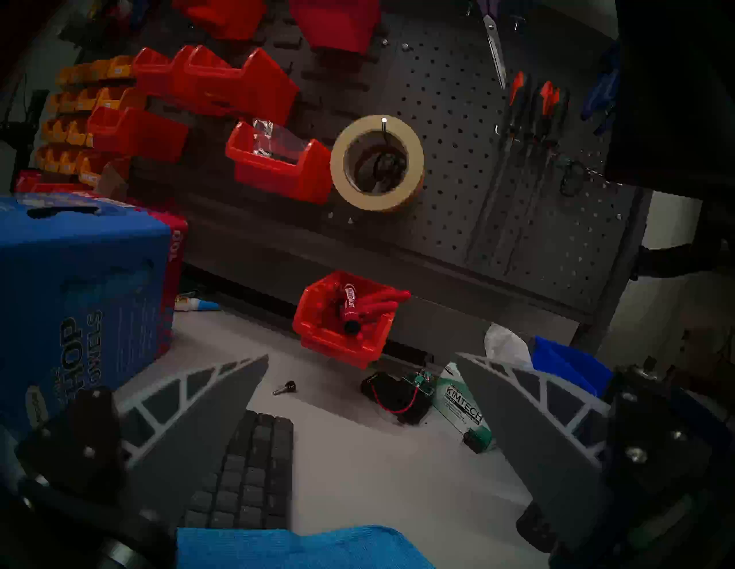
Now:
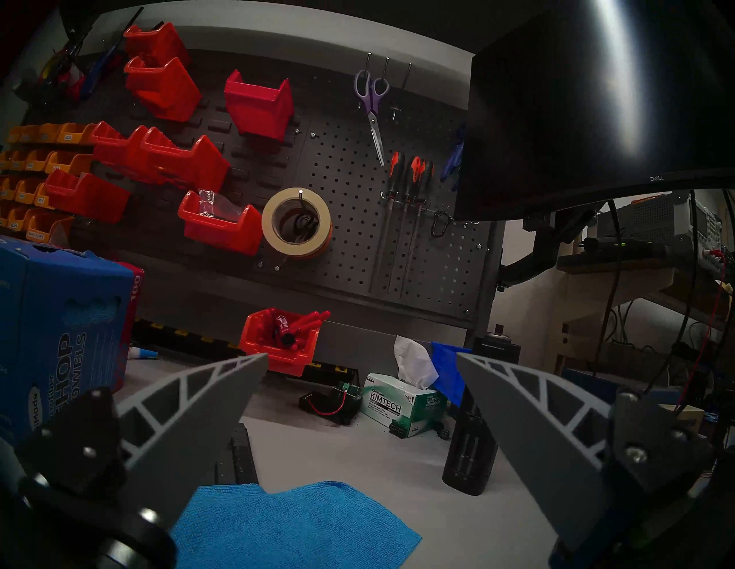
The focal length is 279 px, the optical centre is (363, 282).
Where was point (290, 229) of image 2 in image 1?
[369, 172]
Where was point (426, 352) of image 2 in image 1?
[527, 350]
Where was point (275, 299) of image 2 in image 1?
[348, 259]
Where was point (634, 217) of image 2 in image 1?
out of view
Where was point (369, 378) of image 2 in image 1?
[448, 368]
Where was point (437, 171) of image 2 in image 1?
[575, 105]
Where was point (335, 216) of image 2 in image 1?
[429, 156]
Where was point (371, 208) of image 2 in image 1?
[479, 147]
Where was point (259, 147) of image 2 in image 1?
[336, 64]
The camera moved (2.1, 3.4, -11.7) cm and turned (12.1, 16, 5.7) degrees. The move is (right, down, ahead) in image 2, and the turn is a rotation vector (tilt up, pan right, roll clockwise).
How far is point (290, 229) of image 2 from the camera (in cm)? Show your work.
In image 1: (369, 172)
Lens distortion: small
Without the rotation = (369, 172) rotated by (-12.1, -16, -5.7) degrees = (283, 237)
Parallax in y = 237 - 229 = 8 px, too small to triangulate
Estimated depth ≈ 55.9 cm
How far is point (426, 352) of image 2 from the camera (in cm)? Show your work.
In image 1: (527, 350)
Lens distortion: too large to triangulate
Estimated depth ≈ 54.2 cm
